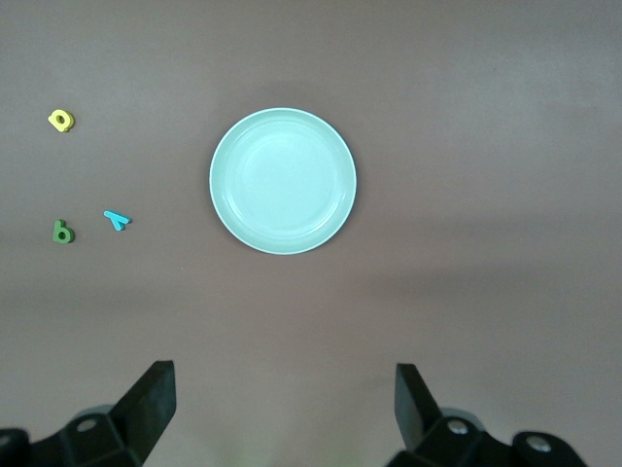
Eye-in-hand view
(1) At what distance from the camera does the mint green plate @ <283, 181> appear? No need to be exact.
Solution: 53 cm.
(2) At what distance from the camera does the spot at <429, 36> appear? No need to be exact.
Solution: 49 cm.
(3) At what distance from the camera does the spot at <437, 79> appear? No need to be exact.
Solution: 51 cm.
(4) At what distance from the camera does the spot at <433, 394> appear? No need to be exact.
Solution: 62 cm.
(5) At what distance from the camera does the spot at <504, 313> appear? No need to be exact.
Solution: 59 cm.
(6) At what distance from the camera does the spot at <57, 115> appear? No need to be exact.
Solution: 50 cm.
